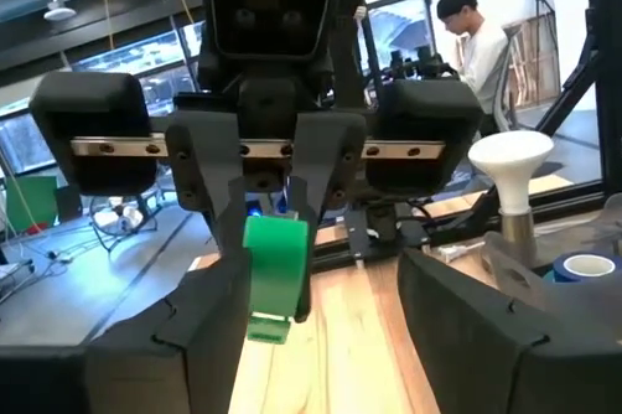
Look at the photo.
Q1. gripper to the roll at (582, 265): go left or go right?
A1. right

Q2. After a 100 mm push forward along its pointing axis, is the end effector still shy of the roll at (582, 265)? (yes/no)
A2. Yes.

Q3. From the end effector's own viewpoint, up or down to point at the roll at (582, 265)?
A3. down

